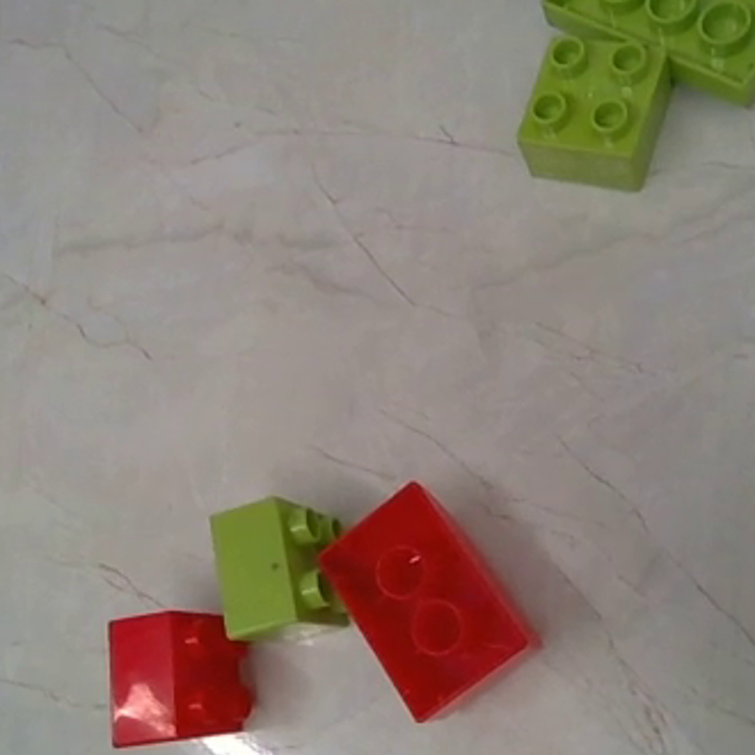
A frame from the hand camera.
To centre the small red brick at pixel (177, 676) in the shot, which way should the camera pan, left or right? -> left
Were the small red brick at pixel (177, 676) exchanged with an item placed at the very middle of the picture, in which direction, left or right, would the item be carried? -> left
